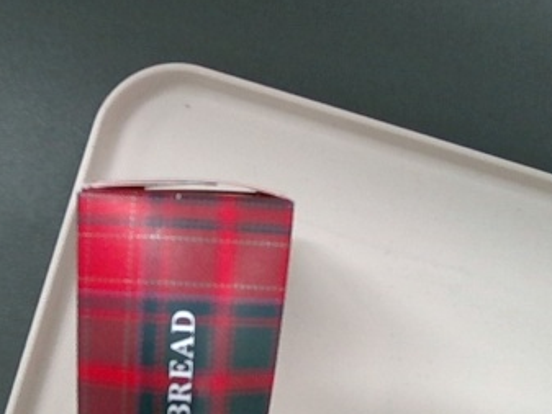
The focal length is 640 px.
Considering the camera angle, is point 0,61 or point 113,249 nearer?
point 113,249

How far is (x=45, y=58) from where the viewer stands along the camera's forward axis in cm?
26.0

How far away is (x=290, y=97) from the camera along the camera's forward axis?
0.269 metres

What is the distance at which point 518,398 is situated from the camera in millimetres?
276

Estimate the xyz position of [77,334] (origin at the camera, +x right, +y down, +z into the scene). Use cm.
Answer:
(-4.0, 2.6, 12.5)

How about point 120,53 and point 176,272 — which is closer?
point 176,272

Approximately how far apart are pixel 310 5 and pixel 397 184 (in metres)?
0.086

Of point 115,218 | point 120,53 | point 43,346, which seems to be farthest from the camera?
point 120,53

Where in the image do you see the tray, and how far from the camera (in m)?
(456,324), 0.276 m

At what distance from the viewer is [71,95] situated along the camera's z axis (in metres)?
0.260

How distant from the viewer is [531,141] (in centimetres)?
29.0

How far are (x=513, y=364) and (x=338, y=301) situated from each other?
0.080 meters

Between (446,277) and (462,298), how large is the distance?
1.1 cm

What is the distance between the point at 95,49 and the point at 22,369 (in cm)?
13.4

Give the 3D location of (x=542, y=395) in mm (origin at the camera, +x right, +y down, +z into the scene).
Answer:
(113, 81, 278)

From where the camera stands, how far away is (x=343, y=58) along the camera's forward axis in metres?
0.280

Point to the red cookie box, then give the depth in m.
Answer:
[182, 373], 0.120 m

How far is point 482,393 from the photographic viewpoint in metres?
0.274

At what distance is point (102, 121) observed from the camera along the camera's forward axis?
0.828 feet
